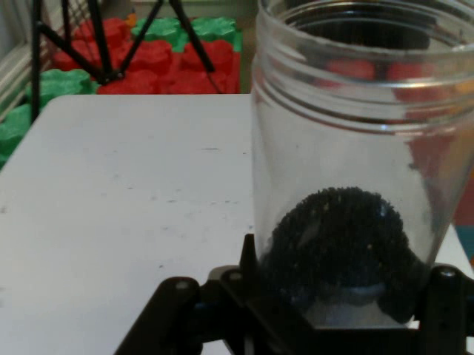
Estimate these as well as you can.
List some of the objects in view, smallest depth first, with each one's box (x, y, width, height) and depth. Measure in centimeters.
- green plastic block: [0, 104, 31, 62]; 84.1 cm
- black tripod: [32, 0, 183, 122]; 94.0 cm
- red plastic block: [167, 71, 60, 23]; 95.0 cm
- red plastic block: [97, 70, 64, 25]; 95.7 cm
- green plastic block: [26, 69, 71, 40]; 96.2 cm
- green plastic block: [91, 81, 10, 13]; 99.2 cm
- red plastic block: [53, 41, 65, 30]; 104.7 cm
- red plastic block: [116, 40, 56, 35]; 104.8 cm
- red plastic block: [183, 40, 50, 34]; 106.1 cm
- green plastic block: [192, 17, 44, 27]; 116.5 cm
- green plastic block: [233, 30, 10, 23]; 116.5 cm
- green plastic block: [131, 18, 52, 32]; 116.9 cm
- red plastic block: [74, 18, 56, 30]; 116.9 cm
- green plastic block: [173, 31, 16, 22]; 117.1 cm

